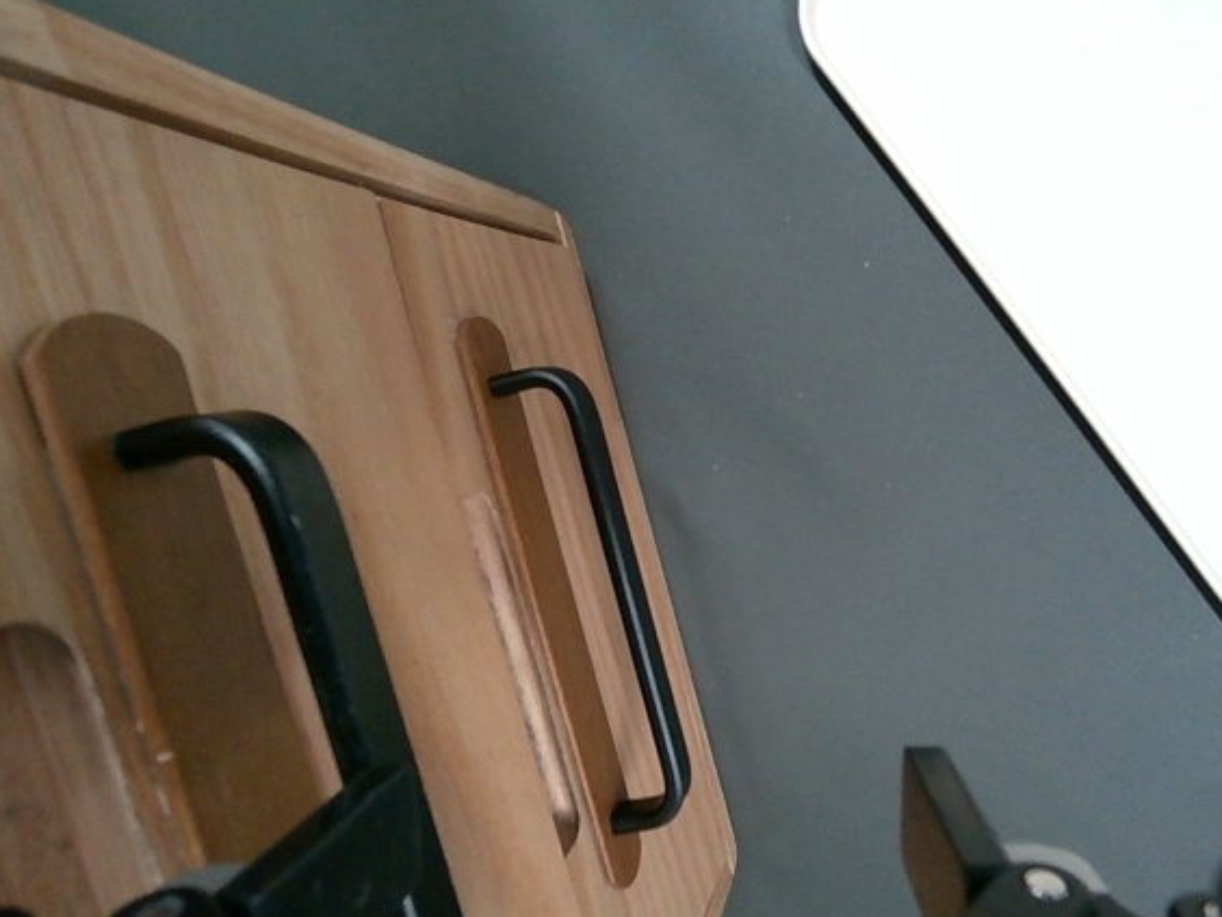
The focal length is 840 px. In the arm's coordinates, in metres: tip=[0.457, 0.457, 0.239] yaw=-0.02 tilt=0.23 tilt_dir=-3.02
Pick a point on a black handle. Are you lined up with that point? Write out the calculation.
Black handle: at (635, 816)
Going straight down, the gripper lands at: (804, 502)
Error right in the picture ≈ -0.046 m
Error up in the picture ≈ -0.094 m
Picture right, in the arm's axes = (cos(yaw), sin(yaw)) = (cos(-0.02), sin(-0.02)) = (1.000, -0.020)
Picture up, in the arm's axes = (-sin(yaw), cos(yaw)) = (0.020, 1.000)
Move = error right × picture right + error up × picture up = -0.046 × (1.000, -0.020) + (-0.094) × (0.020, 1.000) = (-0.048, -0.093) m
New position = tip + move = (0.457, 0.457) + (-0.048, -0.093) = (0.409, 0.364) m
Distance to move = √((-0.048)² + (-0.093)²) = 0.105 m
Lined up (within 0.02 m)? 0.105 ≥ 0.02, so no
